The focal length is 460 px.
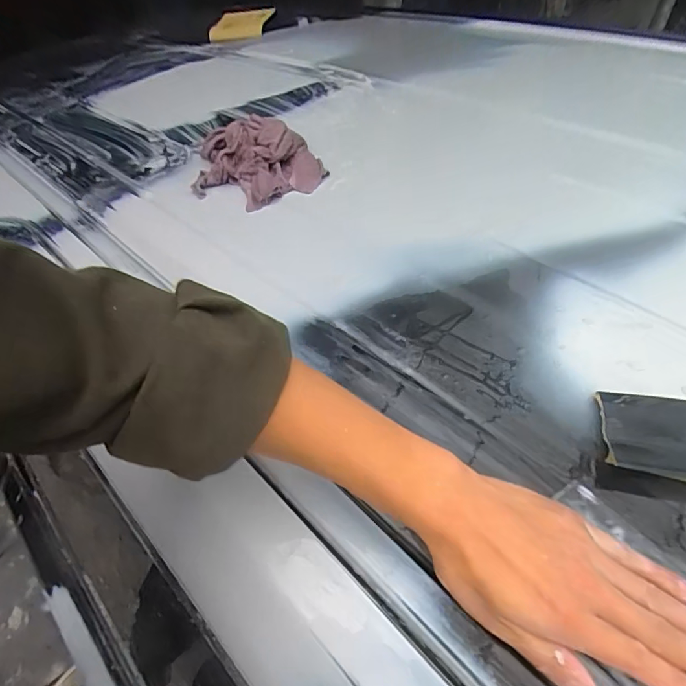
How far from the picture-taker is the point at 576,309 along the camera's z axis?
1.423ft

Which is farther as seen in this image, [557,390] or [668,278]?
[668,278]

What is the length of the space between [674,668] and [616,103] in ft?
3.667

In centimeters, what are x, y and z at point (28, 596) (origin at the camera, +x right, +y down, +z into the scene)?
(-136.7, 110.6, 183.9)

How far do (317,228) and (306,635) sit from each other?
481 mm

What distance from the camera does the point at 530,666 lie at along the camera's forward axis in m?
0.256

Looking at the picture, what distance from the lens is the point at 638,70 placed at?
96.7 centimetres

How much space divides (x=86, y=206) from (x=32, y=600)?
2001 mm

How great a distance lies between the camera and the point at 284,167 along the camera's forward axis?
65.9 cm

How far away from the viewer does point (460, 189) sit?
1.031 meters

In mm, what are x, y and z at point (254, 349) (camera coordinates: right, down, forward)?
(-48, 4, 250)

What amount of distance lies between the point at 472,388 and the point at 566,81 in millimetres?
831

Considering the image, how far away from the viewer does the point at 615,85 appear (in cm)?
100.1

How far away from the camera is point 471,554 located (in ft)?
0.868

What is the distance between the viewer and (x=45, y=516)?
85.4 cm

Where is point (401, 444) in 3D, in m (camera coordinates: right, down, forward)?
(0.035, 0.063, 0.281)

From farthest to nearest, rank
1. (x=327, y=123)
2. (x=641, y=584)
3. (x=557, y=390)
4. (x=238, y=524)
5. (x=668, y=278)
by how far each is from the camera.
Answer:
(x=327, y=123) → (x=668, y=278) → (x=557, y=390) → (x=238, y=524) → (x=641, y=584)

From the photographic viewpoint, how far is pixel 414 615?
0.284 meters

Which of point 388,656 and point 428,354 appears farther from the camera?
point 428,354

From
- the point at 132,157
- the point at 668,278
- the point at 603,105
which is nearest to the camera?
the point at 668,278

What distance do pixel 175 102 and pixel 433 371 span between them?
3.730 ft

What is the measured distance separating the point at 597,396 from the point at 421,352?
13.9 cm

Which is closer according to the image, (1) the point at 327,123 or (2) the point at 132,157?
(2) the point at 132,157
